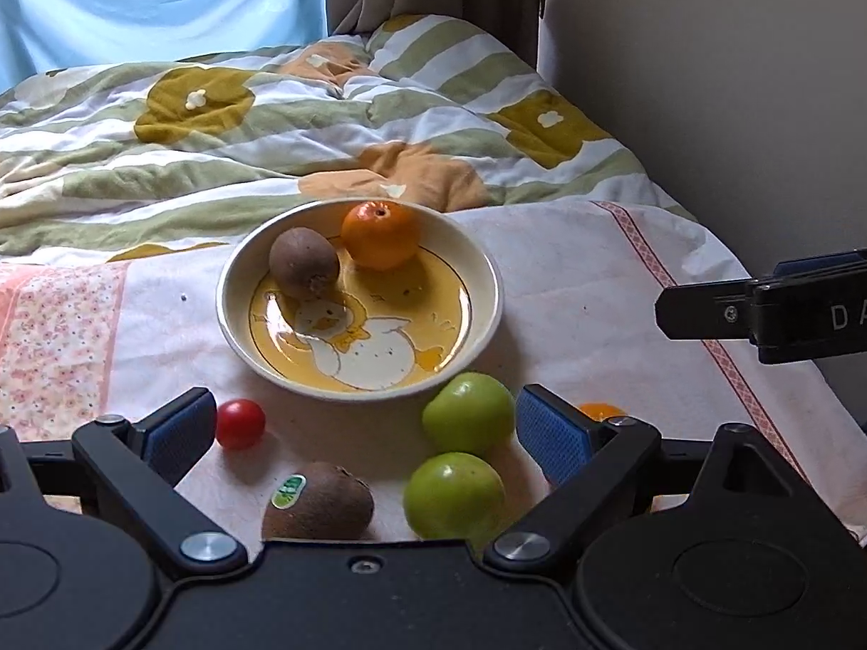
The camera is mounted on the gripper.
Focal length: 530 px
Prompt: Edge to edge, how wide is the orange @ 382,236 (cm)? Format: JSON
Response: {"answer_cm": 6}

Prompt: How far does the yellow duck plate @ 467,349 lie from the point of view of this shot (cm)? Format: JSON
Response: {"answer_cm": 34}

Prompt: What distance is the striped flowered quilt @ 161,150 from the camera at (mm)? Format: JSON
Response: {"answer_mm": 918}

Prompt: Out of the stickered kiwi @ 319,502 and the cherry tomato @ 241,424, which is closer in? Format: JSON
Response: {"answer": "stickered kiwi"}

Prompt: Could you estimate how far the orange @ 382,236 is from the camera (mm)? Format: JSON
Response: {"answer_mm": 396}

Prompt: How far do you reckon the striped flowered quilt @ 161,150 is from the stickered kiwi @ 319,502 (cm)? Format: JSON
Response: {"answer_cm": 83}

